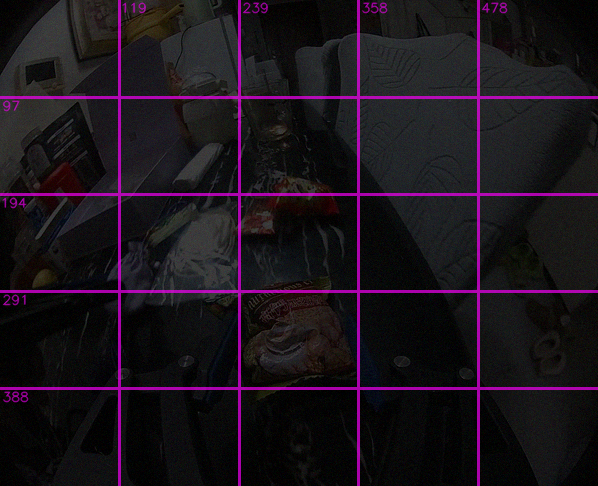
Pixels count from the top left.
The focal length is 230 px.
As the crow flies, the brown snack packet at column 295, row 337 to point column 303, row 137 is 14.4 in.
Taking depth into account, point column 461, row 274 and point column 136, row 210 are 14.0 in apart.
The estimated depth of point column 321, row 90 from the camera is 20.0 in.
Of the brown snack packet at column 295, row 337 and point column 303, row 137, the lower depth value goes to the brown snack packet at column 295, row 337.
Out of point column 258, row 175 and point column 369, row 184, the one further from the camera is point column 258, row 175.
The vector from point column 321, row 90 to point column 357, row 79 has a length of 9.8 in.
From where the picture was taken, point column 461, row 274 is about 6.5 in away.
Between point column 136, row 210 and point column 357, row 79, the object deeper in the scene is point column 357, row 79.
